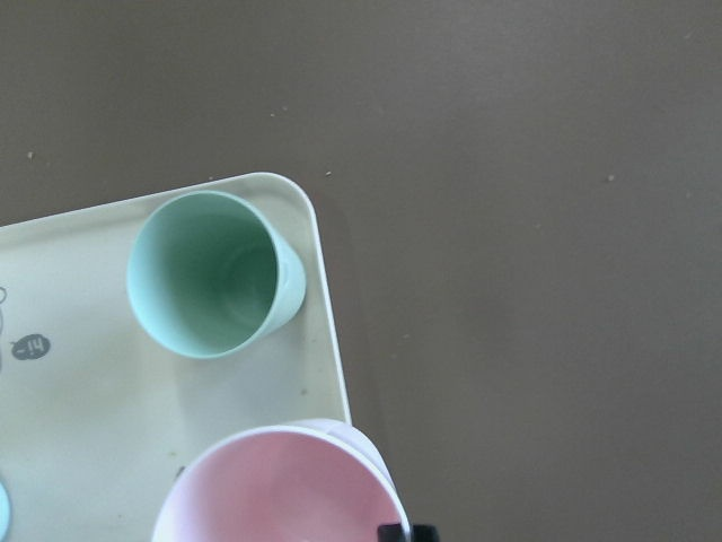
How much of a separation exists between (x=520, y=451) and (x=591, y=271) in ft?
0.353

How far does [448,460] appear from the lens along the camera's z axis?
29.5 centimetres

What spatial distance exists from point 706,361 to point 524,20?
0.219 m

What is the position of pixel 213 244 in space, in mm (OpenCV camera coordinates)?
(-85, -14, 298)

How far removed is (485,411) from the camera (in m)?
0.294

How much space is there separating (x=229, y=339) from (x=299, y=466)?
3.41 inches

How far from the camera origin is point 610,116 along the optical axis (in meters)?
0.298

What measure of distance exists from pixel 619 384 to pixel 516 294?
0.240 feet

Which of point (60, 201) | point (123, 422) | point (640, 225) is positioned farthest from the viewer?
point (60, 201)

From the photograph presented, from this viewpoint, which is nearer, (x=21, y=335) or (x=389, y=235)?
(x=389, y=235)

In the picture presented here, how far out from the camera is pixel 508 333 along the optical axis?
29.6 centimetres

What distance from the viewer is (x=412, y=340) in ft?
0.997

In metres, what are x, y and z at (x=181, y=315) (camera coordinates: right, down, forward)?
(-0.094, 0.024, 0.272)

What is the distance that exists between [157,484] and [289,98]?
0.252m

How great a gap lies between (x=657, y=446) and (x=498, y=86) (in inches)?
8.66

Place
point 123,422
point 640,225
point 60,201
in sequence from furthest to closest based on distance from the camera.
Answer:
point 60,201 > point 123,422 > point 640,225

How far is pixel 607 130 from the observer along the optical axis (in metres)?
0.298

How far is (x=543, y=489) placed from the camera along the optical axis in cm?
28.6

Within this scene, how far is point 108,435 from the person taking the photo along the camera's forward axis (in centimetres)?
32.6

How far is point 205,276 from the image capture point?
0.306 metres

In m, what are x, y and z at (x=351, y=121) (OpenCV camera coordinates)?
(-0.007, -0.091, 0.321)

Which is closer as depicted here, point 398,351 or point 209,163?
point 398,351

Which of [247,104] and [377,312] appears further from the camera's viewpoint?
[247,104]
